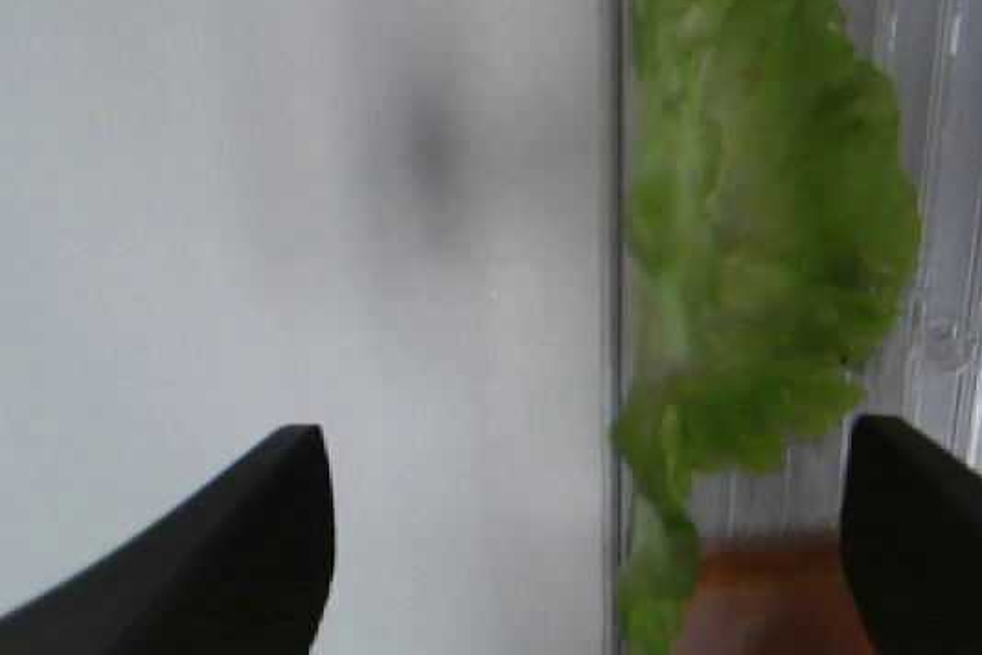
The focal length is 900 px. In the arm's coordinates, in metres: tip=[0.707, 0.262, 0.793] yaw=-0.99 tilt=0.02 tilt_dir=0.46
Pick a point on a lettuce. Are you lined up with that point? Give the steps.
Lettuce: at (764, 232)
Where the gripper would land: (579, 302)
Error right in the picture ≈ 0.034 m
Error up in the picture ≈ 0.017 m
Picture right, in the arm's axes = (cos(yaw), sin(yaw)) = (cos(-0.99), sin(-0.99)) = (0.549, -0.836)
Picture up, in the arm's axes = (-sin(yaw), cos(yaw)) = (0.836, 0.549)
Move = error right × picture right + error up × picture up = 0.034 × (0.549, -0.836) + 0.017 × (0.836, 0.549) = (0.033, -0.019) m
Target = tip + move = (0.707, 0.262) + (0.033, -0.019) = (0.740, 0.243) m
Length of the move = √(0.033² + (-0.019)²) = 0.038 m
Lined up (within 0.02 m)? 0.038 ≥ 0.02, so no
